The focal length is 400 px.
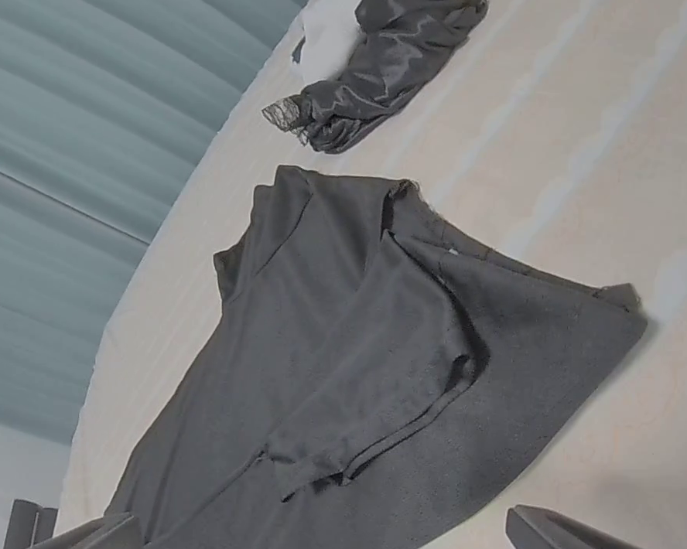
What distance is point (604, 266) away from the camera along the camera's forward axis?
0.494 feet

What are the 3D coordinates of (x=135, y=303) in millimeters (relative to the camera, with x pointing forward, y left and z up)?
(1049, 588, -74)

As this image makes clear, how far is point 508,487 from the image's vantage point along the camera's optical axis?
5.29 inches

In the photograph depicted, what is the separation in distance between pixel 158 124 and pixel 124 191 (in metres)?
0.32

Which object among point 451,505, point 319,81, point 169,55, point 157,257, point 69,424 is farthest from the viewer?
point 69,424

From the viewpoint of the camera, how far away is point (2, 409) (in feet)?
6.03

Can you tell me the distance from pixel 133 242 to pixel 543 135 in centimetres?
181.7

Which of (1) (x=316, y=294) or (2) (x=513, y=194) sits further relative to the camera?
(1) (x=316, y=294)

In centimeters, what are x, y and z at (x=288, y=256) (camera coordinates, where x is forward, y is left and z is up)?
(37.1, 5.0, 1.7)

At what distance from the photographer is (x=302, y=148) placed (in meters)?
0.49

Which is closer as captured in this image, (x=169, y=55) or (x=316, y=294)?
(x=316, y=294)

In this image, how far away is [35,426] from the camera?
1989 millimetres

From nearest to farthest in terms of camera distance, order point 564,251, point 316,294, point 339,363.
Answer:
point 564,251, point 339,363, point 316,294

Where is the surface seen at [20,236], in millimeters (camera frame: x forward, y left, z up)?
(1482, 1443, 204)

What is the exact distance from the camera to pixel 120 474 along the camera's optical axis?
20.13 inches

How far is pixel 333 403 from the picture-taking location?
225 millimetres

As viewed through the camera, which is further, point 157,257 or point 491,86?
point 157,257

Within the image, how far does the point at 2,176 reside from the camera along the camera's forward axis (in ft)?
4.39

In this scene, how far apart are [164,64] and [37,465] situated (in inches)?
94.15

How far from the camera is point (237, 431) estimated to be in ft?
0.99

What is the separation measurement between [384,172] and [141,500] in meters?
0.45

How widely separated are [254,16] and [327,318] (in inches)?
61.65

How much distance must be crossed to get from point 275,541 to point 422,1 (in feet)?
1.40
